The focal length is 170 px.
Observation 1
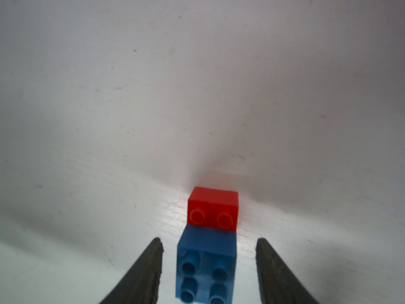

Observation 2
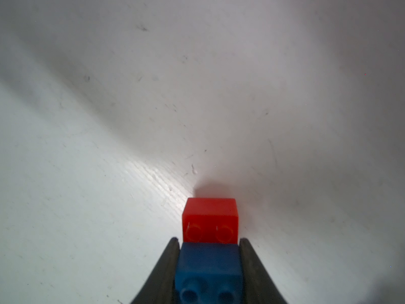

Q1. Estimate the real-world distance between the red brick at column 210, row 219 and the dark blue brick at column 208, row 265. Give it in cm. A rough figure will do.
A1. 2 cm.

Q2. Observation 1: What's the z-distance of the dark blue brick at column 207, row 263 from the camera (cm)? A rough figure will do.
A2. 9 cm.

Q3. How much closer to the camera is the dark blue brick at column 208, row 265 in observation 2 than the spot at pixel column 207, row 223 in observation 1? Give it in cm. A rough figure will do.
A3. 3 cm.

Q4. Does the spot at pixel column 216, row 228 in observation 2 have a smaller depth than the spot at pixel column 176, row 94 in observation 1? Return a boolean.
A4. True

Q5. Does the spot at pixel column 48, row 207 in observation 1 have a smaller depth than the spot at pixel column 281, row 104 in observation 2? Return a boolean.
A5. False

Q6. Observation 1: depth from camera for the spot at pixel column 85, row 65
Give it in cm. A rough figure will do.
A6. 12 cm.

